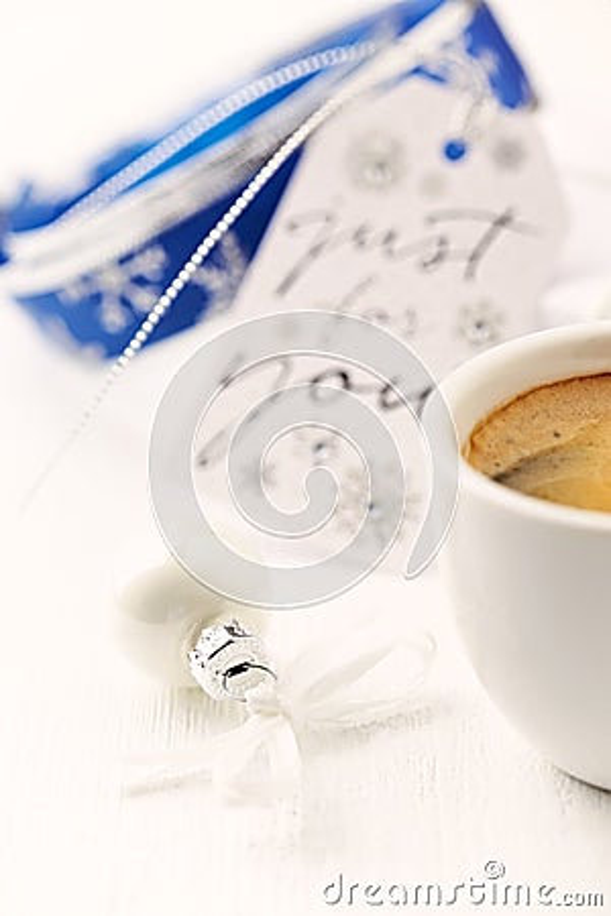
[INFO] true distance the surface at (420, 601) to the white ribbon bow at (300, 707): 35 mm
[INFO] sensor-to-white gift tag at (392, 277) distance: 491 mm
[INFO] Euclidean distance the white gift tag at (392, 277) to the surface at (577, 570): 137 mm
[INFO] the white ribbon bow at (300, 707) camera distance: 403 mm
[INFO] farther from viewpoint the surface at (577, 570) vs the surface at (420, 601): the surface at (420, 601)
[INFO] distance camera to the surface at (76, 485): 471 mm
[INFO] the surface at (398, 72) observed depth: 509 mm
